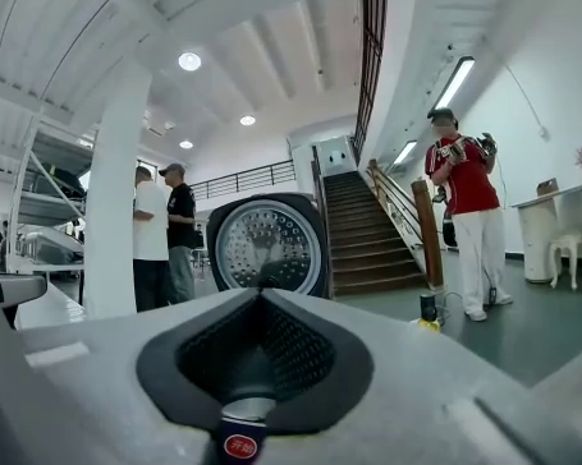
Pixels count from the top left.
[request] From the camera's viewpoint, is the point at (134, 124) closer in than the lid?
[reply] no
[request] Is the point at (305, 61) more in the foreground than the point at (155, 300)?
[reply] no
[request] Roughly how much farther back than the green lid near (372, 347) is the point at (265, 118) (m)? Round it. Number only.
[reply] can't see any green lid
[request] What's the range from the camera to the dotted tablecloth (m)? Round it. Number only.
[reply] dotted tablecloth not found
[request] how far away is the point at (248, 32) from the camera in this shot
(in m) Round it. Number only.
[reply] 2.8
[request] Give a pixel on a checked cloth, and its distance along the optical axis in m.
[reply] can't see any checked cloth
